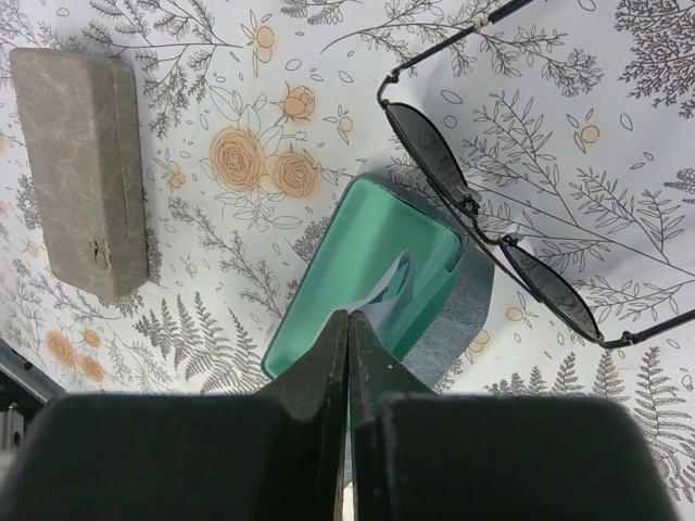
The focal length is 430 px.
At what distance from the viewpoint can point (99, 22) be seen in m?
0.263

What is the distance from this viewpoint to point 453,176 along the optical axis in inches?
7.44

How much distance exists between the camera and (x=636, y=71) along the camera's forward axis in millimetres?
174

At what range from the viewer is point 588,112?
0.608 feet

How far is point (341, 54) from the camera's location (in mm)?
215

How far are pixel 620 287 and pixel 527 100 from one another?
0.101m

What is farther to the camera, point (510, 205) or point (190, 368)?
point (190, 368)

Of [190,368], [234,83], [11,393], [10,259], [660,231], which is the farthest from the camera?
[11,393]

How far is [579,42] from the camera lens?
0.177m

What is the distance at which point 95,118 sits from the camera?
25.0 cm

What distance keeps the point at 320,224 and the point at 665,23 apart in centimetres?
18.2

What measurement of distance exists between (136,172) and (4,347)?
0.325 m

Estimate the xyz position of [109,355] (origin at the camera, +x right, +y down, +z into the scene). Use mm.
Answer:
(-224, 83, 388)

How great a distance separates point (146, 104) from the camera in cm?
27.1

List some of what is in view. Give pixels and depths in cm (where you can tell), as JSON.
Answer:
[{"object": "open teal case", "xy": [358, 266], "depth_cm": 25.0}, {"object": "closed beige case", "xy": [81, 168], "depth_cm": 26.6}, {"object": "black wire-framed sunglasses", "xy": [451, 179]}]

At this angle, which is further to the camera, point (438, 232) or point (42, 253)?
point (42, 253)

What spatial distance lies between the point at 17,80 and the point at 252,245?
0.567ft

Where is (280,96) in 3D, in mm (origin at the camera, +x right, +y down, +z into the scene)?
(-40, -94, 236)
